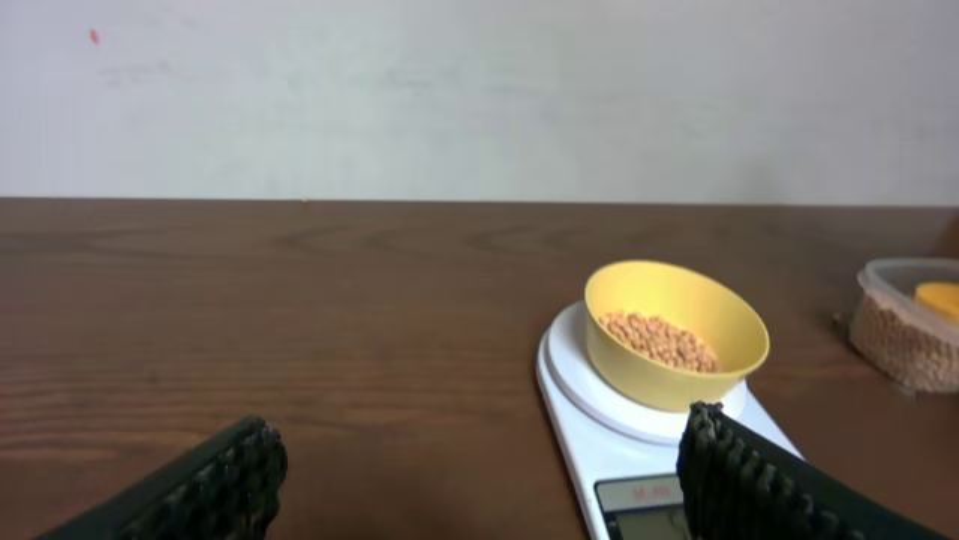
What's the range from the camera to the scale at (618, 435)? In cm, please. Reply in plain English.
The z-distance from the camera to the scale is 30.7 centimeters.
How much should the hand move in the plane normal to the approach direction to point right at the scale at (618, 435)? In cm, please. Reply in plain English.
The sideways and vertical offset from the gripper's axis to the scale at (618, 435) is 8.6 centimeters right and 15.6 centimeters down.
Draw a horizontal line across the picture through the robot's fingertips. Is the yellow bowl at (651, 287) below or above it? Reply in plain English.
The yellow bowl at (651, 287) appears above the robot's fingertips in the picture.
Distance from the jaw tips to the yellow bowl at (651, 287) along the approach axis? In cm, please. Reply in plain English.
Looking down the gripper's axis, the fingertips are behind the yellow bowl at (651, 287) by 26.1 centimeters.
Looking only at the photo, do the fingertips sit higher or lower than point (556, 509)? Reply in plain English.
In the photo, the fingertips appear higher than point (556, 509).
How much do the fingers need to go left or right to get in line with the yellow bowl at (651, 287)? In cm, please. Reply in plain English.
Seen from the wrist camera, the yellow bowl at (651, 287) is offset from the fingertips by 13.0 centimeters right.
